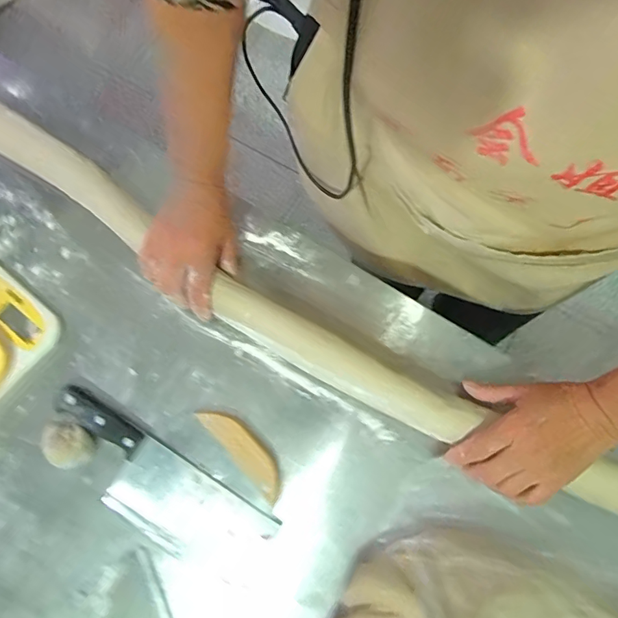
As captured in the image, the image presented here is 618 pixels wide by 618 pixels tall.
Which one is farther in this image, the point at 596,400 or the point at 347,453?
the point at 347,453

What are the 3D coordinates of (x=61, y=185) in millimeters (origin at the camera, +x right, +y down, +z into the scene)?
(-302, -150, 541)

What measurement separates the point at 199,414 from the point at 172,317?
0.405 ft

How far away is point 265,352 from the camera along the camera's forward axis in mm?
512

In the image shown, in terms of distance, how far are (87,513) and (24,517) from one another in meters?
0.069

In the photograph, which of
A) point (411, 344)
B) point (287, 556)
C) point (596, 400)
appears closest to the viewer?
point (596, 400)

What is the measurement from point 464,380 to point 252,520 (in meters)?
0.272

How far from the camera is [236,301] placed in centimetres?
49.9

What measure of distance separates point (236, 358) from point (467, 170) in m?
0.338

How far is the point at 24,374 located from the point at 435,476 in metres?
0.467

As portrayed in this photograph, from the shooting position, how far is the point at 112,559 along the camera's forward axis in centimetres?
45.7

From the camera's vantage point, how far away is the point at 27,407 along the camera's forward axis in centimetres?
49.5

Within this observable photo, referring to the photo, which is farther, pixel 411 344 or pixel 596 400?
pixel 411 344

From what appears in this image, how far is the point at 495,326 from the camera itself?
79.6cm

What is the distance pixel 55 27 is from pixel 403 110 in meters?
1.804

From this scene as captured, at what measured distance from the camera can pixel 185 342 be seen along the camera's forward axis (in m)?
0.526

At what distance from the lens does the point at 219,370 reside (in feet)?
1.681

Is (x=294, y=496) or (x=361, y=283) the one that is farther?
(x=361, y=283)

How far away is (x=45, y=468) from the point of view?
1.597 ft

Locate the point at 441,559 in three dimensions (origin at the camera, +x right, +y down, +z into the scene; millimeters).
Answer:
(125, 238, 424)

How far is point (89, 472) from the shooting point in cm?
48.6

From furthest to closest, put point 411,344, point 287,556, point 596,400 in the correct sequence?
point 411,344 > point 287,556 > point 596,400

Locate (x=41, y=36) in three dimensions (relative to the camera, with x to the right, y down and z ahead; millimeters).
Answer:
(-914, -931, 1511)
